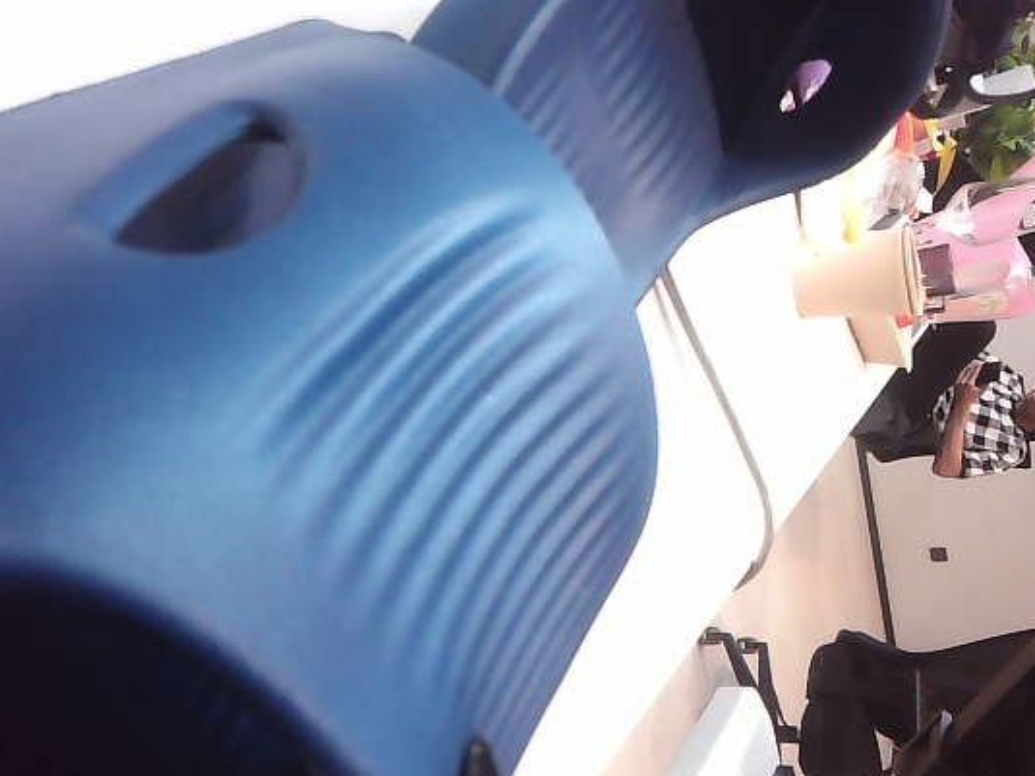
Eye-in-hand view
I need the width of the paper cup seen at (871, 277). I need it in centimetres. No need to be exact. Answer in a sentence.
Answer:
The estimated width of the paper cup seen at (871, 277) is 6 cm.
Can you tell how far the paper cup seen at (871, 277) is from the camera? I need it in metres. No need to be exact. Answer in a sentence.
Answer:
The z-distance from the camera to the paper cup seen at (871, 277) is 0.75 m.
